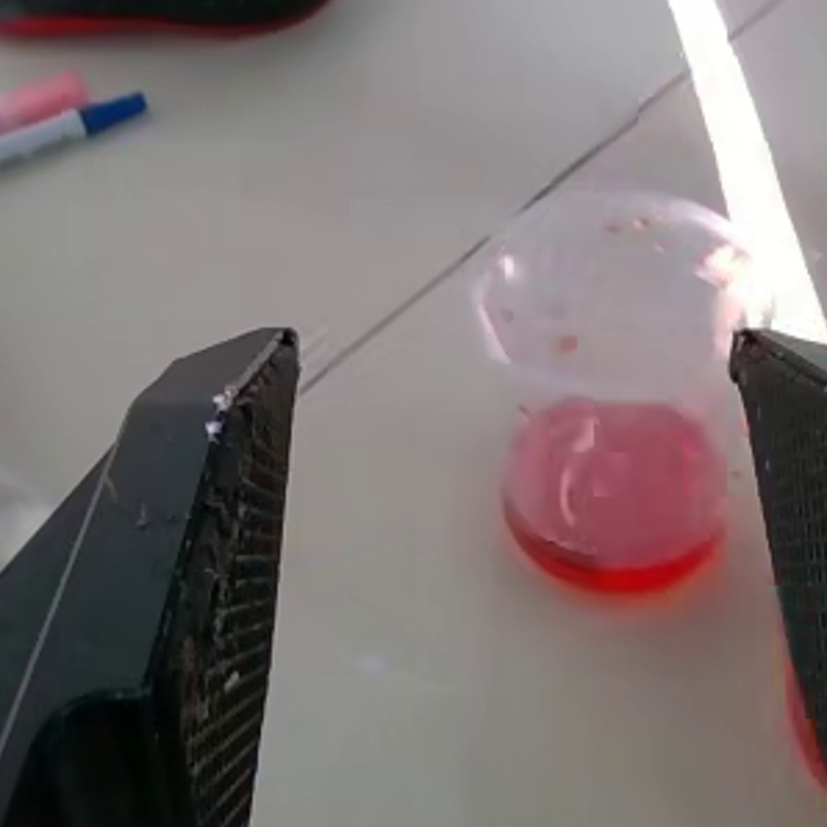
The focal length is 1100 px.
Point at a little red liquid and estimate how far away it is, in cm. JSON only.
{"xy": [611, 484], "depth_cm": 29.0}
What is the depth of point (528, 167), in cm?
46.4
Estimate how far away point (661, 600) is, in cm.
30.3
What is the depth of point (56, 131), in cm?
50.5
